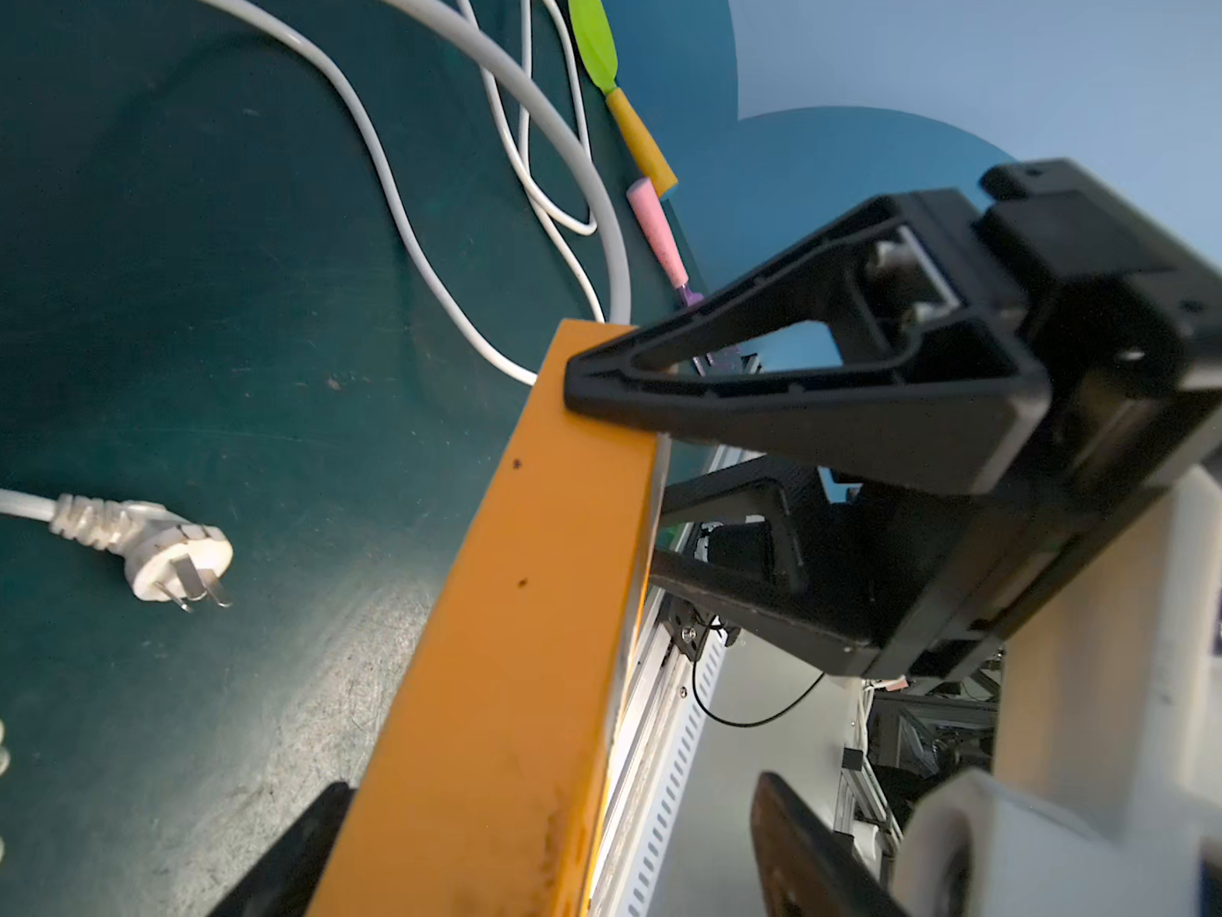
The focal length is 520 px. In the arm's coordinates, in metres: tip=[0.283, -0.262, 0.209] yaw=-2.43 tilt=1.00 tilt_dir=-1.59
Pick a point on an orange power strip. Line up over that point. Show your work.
Orange power strip: at (505, 630)
Where the gripper would land: (233, 681)
Gap right in the image ~ -0.010 m, after correcting for the viewing angle (in raw pixels, the point is right of the landing spot)
Gap up in the image ~ 0.026 m
Image right, in the arm's axes = (cos(yaw), sin(yaw)) = (cos(-2.43), sin(-2.43)) = (-0.757, -0.653)
Image up, in the arm's axes = (-sin(yaw), cos(yaw)) = (0.653, -0.757)
Move = gap right * image right + gap up * image up = -0.010 * (-0.757, -0.653) + 0.026 * (0.653, -0.757) = (0.025, -0.013) m
Goal = tip + move = (0.283, -0.262) + (0.025, -0.013) = (0.308, -0.275) m
Distance to move = sqrt(0.025**2 + (-0.013)**2) = 0.028 m
Already lined up (within 0.02 m)? 0.028 >= 0.02, so no
